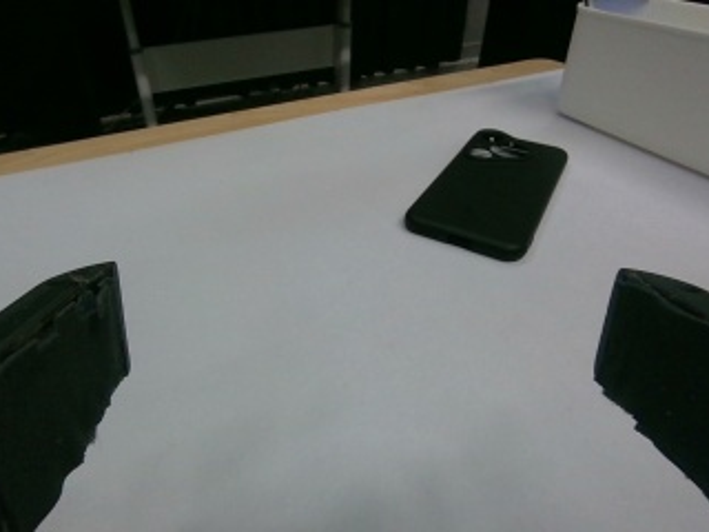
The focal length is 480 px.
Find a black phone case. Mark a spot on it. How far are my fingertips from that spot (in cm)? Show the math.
Where the fingertips would meet: pixel (357, 298), depth: about 11.4 cm
Black phone case: pixel (490, 191), depth: about 33.0 cm
Forward = object depth - fingertip depth = 33.0 - 11.4 = 21.6 cm
Right of the fingertips: about 11.0 cm
Down from the fingertips: about -5.9 cm
Straight-line distance = sqrt(forward^2 + right^2 + down^2) = sqrt(21.6^2 + 11.0^2 + (-5.9)^2) = 24.9 cm
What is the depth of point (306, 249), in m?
0.295
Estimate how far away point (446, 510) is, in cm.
17.1
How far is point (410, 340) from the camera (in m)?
0.236
